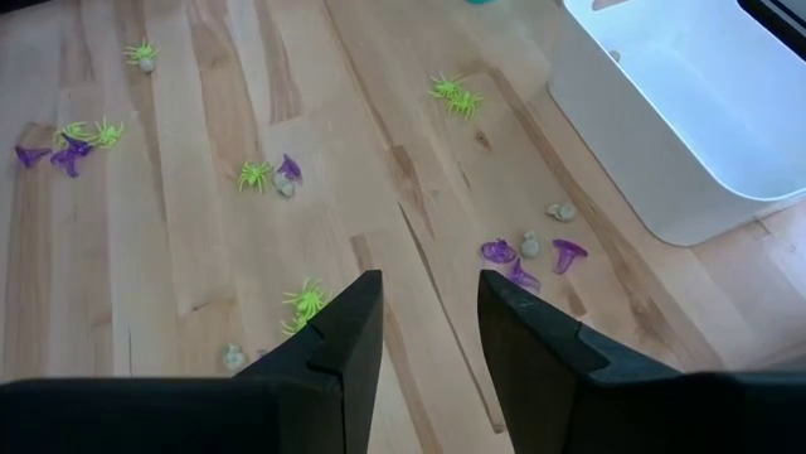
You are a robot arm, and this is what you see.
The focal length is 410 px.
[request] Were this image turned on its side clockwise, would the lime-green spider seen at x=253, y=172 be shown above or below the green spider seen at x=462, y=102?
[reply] above
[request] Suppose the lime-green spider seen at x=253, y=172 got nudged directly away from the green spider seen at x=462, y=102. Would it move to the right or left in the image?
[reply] left
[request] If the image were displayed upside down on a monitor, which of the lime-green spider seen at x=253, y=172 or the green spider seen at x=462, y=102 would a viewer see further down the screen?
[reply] the green spider
